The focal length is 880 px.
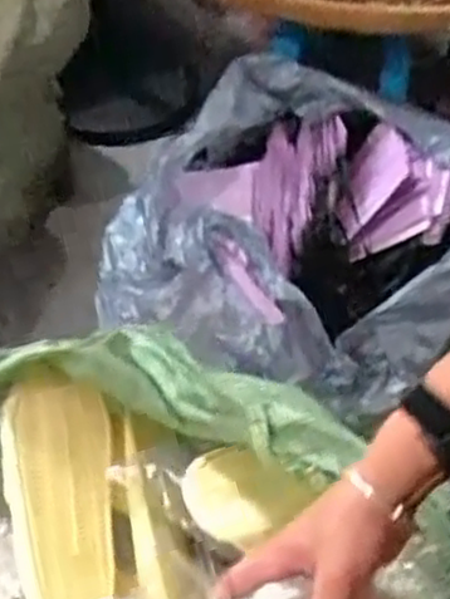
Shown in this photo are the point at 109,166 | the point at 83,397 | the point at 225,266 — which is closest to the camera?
the point at 83,397

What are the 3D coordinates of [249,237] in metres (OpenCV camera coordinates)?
(0.041, -0.099, 1.490)

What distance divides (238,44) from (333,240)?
0.859 meters

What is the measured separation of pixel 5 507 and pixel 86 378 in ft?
0.461

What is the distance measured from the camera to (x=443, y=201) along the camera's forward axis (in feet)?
5.271

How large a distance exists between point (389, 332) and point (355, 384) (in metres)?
0.111

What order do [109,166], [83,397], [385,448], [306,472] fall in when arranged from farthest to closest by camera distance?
[109,166] > [83,397] > [306,472] > [385,448]

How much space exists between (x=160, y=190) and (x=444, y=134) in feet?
1.783

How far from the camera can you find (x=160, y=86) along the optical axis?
2.178 meters

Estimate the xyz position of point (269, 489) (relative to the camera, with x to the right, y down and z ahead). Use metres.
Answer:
(0.039, 0.167, 0.763)

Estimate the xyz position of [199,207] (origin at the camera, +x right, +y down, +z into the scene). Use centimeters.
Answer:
(-4.6, -16.2, 163.0)

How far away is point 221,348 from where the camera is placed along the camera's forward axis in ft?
4.852

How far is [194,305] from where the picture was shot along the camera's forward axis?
146.0 cm

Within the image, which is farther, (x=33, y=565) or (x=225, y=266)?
(x=225, y=266)

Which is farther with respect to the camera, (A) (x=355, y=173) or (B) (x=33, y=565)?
(A) (x=355, y=173)

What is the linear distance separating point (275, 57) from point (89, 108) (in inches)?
20.66

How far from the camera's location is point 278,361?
5.001 feet

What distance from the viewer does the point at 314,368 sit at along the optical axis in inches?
60.58

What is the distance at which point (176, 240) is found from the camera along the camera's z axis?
60.31 inches

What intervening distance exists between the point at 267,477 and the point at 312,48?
48.23 inches

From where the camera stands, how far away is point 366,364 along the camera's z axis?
5.162 ft

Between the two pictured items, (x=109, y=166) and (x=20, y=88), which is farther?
(x=109, y=166)

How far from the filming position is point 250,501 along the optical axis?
2.449 ft
